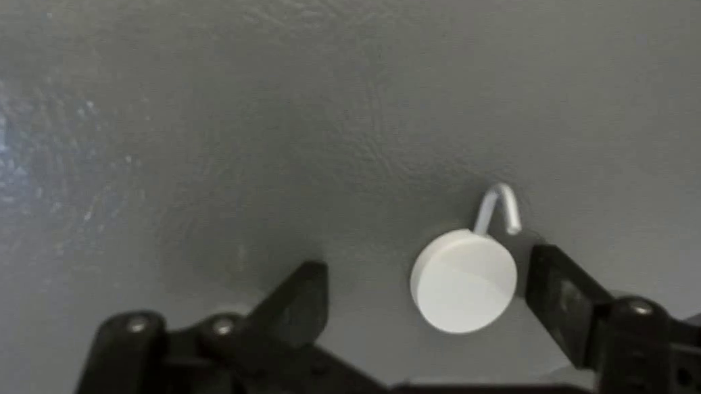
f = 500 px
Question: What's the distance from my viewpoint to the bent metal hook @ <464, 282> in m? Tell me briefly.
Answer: From where the picture was taken, the bent metal hook @ <464, 282> is about 0.16 m away.

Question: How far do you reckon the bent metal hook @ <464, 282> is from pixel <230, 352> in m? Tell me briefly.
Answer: The distance separating the bent metal hook @ <464, 282> and pixel <230, 352> is roughly 0.08 m.

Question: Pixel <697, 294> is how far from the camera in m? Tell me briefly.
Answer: Pixel <697, 294> lies at roughly 0.19 m from the camera.

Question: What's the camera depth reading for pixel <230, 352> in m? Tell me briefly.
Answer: The depth of pixel <230, 352> is 0.10 m.

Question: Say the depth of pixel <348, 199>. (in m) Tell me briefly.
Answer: From the viewpoint of this photo, pixel <348, 199> is 0.15 m away.

